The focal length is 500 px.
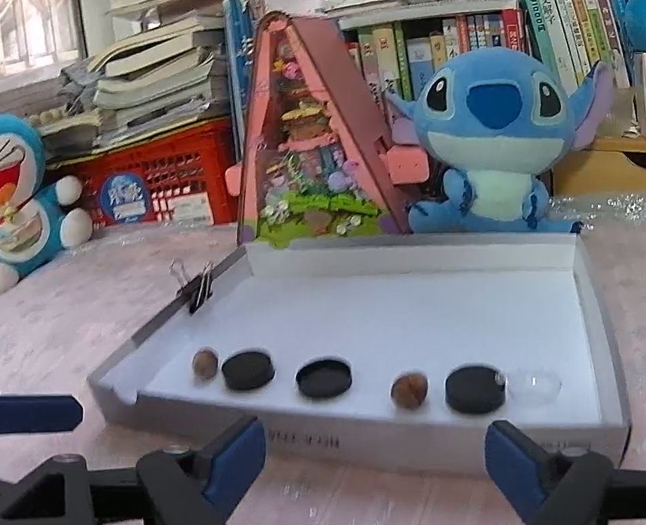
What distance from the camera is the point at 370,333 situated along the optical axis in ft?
1.145

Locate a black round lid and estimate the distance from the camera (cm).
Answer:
(249,371), 31.1 cm

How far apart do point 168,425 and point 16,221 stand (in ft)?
1.709

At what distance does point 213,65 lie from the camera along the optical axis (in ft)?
1.877

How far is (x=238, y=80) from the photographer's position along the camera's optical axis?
23.51 inches

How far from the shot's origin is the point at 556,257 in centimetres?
37.9

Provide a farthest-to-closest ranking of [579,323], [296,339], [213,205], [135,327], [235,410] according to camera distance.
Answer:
1. [213,205]
2. [135,327]
3. [296,339]
4. [579,323]
5. [235,410]

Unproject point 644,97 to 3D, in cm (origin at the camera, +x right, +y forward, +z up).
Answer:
(33.2, 43.4, 18.3)

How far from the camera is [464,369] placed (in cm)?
27.2

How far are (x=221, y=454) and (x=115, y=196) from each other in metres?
0.696

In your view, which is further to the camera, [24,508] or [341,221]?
[341,221]

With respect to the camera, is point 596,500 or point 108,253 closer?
point 596,500

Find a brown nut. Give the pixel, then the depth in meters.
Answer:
(205, 362), 0.328 meters

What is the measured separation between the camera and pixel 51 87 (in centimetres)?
74.2

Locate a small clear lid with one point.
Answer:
(535, 386)

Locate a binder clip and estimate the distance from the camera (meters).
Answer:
(198, 288), 0.398 meters

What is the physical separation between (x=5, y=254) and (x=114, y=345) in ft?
1.226

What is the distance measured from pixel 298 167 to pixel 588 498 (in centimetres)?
47.1

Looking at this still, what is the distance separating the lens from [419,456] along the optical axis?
0.712 ft

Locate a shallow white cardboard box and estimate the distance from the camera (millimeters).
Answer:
[603, 347], 249 millimeters

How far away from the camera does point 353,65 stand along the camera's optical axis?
0.517 meters

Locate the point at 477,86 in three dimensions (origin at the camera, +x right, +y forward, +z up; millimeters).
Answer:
(128, 398, 152)
